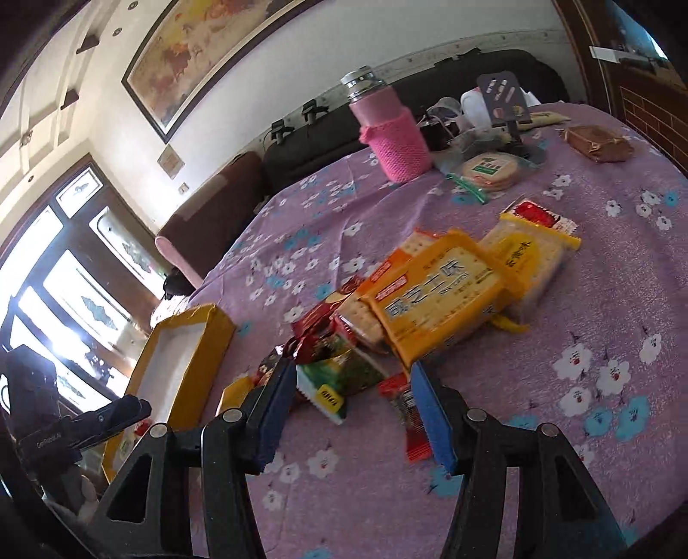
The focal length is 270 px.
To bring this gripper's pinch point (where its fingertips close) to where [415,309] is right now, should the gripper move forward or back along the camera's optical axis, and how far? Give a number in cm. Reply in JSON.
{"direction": "forward", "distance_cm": 3.6}

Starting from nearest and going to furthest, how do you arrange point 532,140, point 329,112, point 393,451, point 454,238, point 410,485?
point 410,485 → point 393,451 → point 454,238 → point 532,140 → point 329,112

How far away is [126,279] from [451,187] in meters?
3.42

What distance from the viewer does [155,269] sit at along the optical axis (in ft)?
8.75

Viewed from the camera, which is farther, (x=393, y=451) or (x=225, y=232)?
(x=225, y=232)

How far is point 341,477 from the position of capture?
0.15 metres

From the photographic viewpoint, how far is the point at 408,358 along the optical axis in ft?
0.49

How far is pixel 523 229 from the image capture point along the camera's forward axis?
0.584ft

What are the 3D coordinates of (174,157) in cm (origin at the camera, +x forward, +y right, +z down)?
(183.2, -165.6, -130.1)

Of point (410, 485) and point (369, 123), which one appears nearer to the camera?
point (410, 485)

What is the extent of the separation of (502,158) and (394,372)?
11.38 inches

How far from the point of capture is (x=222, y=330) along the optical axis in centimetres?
31.4

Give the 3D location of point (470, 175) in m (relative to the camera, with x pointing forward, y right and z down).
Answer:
(0.269, 0.142, -0.143)

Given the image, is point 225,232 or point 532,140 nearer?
point 532,140

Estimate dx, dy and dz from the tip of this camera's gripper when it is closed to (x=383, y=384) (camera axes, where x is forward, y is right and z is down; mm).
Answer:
(39, 21, 22)

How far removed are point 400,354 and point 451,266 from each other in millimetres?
68

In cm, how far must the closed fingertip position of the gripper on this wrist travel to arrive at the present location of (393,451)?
6.8

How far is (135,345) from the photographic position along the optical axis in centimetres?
233.0

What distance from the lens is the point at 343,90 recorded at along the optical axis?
1250mm

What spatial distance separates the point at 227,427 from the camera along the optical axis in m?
0.07

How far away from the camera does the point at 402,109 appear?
0.29 m

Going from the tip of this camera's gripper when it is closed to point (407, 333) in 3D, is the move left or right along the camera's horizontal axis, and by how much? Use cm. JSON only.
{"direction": "right", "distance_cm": 3.4}

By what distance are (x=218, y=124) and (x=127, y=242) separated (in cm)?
199.2

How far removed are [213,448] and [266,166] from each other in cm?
180.8

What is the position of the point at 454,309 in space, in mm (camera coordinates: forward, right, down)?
(151, 62, 8)

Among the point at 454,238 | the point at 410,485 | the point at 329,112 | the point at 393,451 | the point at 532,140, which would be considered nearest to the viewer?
the point at 410,485

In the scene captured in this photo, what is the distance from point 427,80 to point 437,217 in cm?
127.6
